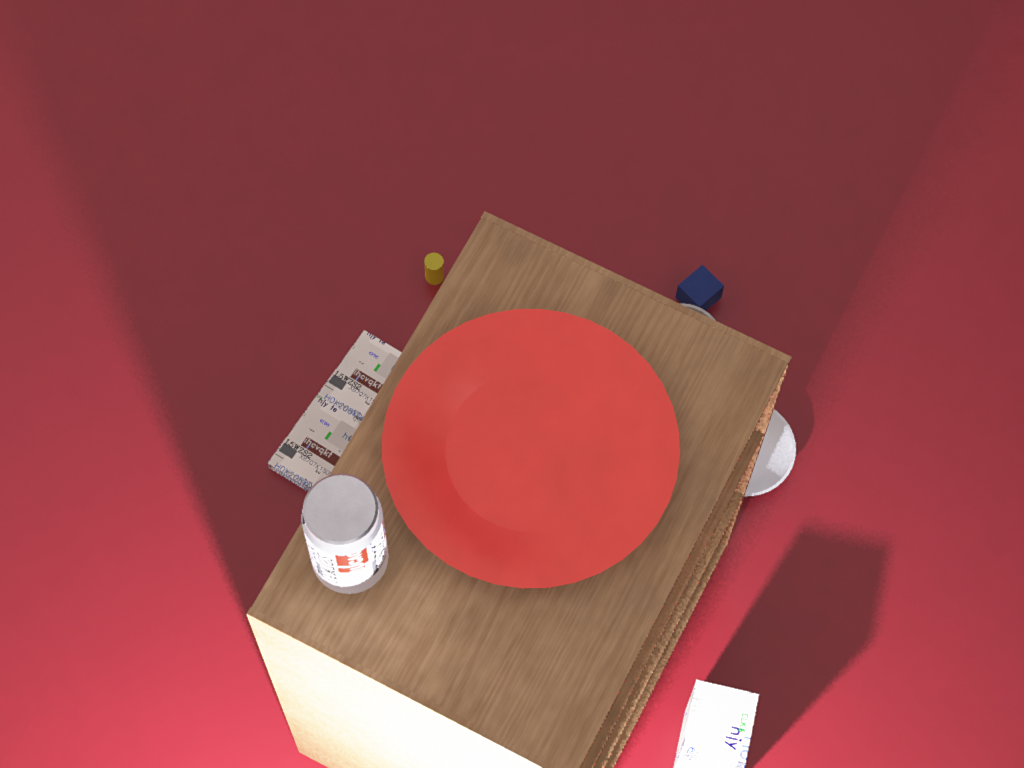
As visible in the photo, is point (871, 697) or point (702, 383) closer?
point (702, 383)

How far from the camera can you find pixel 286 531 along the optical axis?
7.507 ft

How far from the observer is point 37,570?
7.444ft

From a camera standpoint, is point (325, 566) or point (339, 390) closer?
point (325, 566)

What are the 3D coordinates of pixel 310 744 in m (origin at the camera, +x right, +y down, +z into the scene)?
(-0.201, 0.359, 2.122)

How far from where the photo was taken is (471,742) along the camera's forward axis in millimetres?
1725

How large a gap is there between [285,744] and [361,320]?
48.3 cm

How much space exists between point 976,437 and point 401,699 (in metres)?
0.886

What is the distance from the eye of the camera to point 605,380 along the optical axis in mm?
1790

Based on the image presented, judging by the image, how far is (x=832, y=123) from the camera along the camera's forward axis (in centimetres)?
248.2

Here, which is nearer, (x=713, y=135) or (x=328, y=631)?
(x=328, y=631)

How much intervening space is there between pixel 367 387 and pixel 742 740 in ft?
1.894

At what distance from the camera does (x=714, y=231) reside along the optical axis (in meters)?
2.428

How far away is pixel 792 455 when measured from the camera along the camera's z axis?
230.0cm

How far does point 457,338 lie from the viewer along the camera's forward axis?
1.796 meters

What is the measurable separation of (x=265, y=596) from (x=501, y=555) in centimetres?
19.4

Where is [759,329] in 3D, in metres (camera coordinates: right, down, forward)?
(0.277, -0.061, 2.383)
